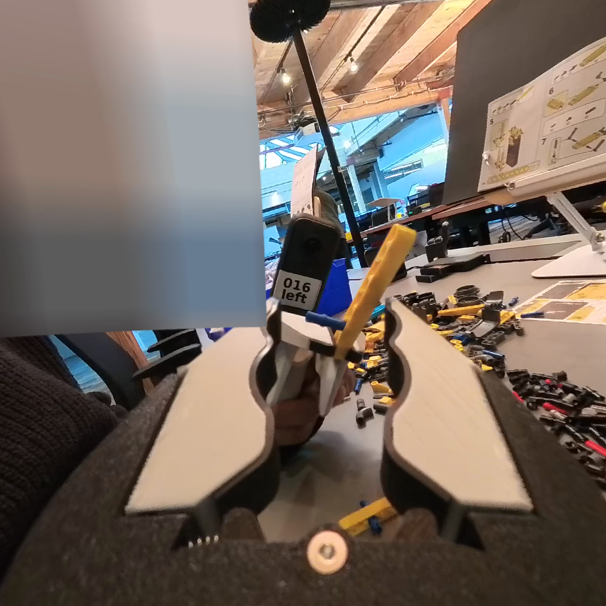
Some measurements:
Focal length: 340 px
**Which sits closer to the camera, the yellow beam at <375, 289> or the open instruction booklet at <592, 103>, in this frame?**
yellow beam

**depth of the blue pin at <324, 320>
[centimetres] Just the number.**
16.3

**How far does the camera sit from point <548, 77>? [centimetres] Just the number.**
43.7

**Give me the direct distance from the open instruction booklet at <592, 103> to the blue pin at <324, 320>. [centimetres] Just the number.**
45.2

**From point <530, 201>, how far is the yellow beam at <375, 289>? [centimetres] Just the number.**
235.3

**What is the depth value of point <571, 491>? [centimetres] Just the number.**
5.6

